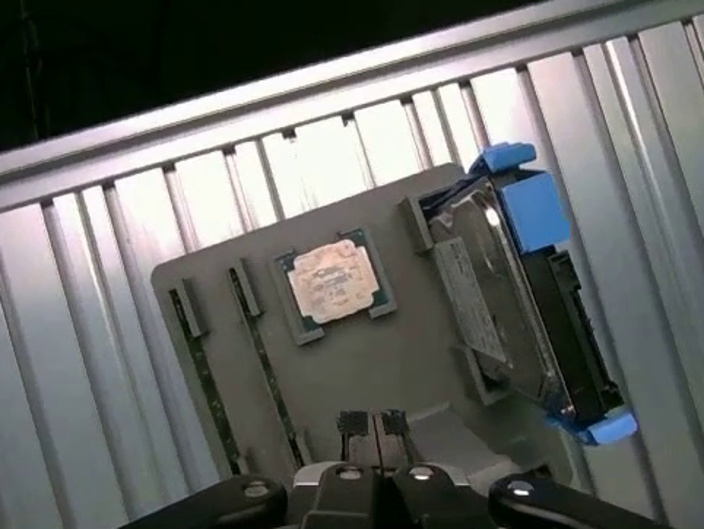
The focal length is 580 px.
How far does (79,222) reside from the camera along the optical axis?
0.361 meters

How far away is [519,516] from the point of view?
98 mm

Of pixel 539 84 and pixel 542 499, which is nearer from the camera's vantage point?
pixel 542 499

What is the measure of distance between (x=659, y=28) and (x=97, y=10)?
114.0 cm

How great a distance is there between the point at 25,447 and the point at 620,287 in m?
0.390

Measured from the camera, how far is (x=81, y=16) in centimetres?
117.0

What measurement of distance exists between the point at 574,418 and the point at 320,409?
0.568 feet

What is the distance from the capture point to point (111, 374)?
0.357 m

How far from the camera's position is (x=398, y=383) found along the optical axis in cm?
35.6

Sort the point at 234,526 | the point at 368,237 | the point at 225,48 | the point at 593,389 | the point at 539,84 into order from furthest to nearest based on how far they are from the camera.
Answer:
the point at 225,48 → the point at 539,84 → the point at 368,237 → the point at 593,389 → the point at 234,526

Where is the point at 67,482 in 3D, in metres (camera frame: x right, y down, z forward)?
(-0.176, 0.135, 0.354)

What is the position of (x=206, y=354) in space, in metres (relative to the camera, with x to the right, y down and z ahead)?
(-0.089, 0.055, 0.353)

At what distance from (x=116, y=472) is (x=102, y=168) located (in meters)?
0.191

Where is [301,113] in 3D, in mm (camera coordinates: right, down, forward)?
(-33, -98, 369)

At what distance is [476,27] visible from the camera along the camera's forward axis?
0.374m

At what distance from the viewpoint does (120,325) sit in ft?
1.178

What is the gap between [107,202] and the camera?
1.196 feet

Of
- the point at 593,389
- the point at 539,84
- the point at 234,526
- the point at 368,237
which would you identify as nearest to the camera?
the point at 234,526

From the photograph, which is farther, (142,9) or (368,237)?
(142,9)

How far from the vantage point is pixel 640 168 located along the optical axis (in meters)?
0.379

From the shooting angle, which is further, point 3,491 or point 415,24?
point 415,24

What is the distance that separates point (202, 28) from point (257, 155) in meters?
0.932

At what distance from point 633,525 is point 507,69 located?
33.5 cm
